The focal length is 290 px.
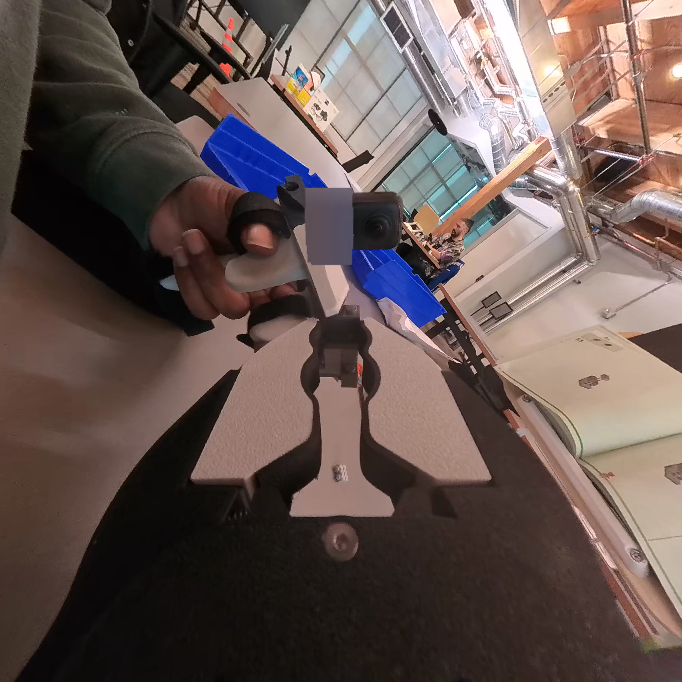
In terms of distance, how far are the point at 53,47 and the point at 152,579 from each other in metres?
0.35

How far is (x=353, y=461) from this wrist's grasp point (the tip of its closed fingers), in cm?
23.2

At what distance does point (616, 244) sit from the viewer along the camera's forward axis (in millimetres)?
4431

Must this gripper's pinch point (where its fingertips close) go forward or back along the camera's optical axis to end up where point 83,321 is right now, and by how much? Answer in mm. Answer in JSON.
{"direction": "forward", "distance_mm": 57}

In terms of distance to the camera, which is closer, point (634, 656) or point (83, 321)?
point (634, 656)

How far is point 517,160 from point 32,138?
17.356 feet

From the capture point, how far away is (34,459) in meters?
0.14

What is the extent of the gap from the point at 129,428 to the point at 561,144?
5025mm

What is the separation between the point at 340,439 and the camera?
33.1cm

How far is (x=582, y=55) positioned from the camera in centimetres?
330.8

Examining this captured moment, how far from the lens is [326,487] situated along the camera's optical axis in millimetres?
274

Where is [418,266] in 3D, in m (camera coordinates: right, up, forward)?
(1.053, 1.014, 3.900)

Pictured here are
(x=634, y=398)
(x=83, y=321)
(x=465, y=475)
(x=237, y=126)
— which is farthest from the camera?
(x=237, y=126)

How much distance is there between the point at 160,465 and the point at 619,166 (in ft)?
19.12

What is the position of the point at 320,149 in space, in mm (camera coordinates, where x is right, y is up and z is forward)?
(-109, 1024, 1529)

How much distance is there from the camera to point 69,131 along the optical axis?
211 mm

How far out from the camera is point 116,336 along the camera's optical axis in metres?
0.21

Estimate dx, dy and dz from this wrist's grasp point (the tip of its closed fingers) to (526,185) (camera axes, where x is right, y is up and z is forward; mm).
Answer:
(3010, 2522, 4505)

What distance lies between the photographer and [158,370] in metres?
0.22

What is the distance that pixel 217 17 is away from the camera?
426.5 centimetres

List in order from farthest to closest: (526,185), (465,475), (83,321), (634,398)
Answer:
1. (526,185)
2. (634,398)
3. (83,321)
4. (465,475)

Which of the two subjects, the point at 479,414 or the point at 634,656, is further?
the point at 479,414

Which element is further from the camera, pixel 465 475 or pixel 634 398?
pixel 634 398

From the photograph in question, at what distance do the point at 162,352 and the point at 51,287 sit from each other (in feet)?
0.26

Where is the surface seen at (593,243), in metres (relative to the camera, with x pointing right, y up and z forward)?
(3.663, 1.413, 4.147)

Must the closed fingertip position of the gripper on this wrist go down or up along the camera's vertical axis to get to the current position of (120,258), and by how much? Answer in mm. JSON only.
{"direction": "up", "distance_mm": 59}

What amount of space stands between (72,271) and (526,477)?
0.30 metres
